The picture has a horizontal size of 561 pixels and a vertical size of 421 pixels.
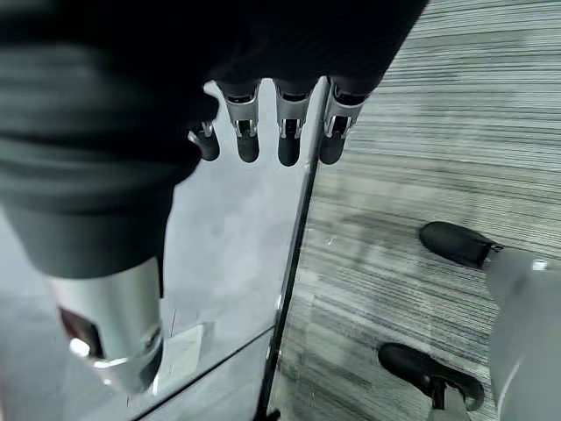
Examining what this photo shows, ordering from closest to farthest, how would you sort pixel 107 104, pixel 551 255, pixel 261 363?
pixel 107 104 < pixel 551 255 < pixel 261 363

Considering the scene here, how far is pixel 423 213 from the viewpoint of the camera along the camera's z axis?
0.570 metres

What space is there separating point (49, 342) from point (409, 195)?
0.630 meters

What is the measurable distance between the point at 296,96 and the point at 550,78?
61.1 centimetres

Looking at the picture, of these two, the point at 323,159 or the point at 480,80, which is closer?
the point at 323,159

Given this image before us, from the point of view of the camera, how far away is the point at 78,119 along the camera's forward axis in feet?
0.174

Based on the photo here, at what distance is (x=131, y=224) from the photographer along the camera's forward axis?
0.228ft

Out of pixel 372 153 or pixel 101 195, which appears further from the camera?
pixel 372 153

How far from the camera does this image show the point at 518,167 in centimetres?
49.0

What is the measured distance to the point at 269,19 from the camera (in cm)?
6.8

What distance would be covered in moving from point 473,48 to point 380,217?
1.183 ft

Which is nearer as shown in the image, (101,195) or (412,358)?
(101,195)

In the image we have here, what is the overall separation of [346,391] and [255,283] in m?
0.350

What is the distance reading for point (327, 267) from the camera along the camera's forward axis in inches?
26.79

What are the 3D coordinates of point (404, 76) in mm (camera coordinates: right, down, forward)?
(291, -312, 587)

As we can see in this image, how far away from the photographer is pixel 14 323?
25.5 cm

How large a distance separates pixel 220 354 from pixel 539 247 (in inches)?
23.92

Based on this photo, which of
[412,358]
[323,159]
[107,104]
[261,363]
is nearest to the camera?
[107,104]

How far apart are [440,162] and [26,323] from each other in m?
0.679

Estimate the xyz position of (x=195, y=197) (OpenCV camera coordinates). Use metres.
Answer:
(-0.102, -0.038, 0.394)

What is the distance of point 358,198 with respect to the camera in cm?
63.8

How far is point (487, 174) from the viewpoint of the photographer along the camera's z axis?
513 mm

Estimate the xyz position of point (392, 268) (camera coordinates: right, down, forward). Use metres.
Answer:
(0.272, 0.097, 0.601)
